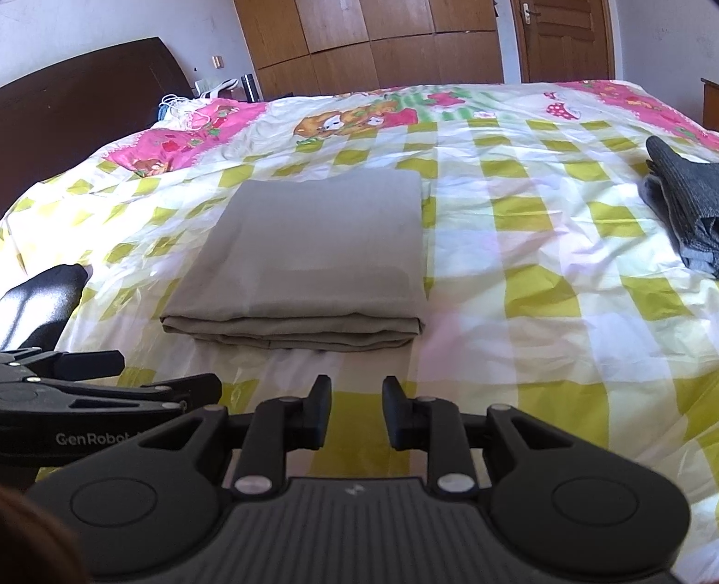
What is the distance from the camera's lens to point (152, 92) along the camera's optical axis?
1.048 meters

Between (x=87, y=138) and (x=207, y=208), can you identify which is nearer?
(x=207, y=208)

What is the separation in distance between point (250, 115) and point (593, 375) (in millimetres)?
1258

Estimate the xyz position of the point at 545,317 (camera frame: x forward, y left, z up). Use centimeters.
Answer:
(20.5, -12.4, -1.6)

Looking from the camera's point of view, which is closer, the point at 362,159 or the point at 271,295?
the point at 271,295

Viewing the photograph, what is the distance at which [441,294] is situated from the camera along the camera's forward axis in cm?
24.1

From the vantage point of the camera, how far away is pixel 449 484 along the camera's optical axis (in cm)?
5.5

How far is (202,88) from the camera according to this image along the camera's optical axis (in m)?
1.359

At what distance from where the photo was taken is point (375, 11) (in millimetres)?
1643

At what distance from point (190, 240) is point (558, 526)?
17.67 inches

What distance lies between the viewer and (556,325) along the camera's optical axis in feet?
0.649

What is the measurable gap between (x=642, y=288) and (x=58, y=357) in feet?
1.373

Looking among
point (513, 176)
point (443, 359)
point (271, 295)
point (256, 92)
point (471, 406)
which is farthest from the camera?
point (256, 92)

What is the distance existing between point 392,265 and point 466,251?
0.261ft

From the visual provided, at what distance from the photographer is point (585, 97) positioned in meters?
0.658

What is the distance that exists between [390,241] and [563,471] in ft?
0.715

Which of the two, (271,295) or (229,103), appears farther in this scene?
(229,103)

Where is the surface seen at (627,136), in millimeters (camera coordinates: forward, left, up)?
(403, -449, 264)

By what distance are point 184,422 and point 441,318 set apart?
0.177 meters

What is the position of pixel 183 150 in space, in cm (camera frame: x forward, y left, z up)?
(84.0, 50.2, 41.2)

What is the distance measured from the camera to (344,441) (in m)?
0.173

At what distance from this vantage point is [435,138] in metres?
0.512

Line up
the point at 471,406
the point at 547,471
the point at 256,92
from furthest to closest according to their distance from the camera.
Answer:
the point at 256,92, the point at 471,406, the point at 547,471
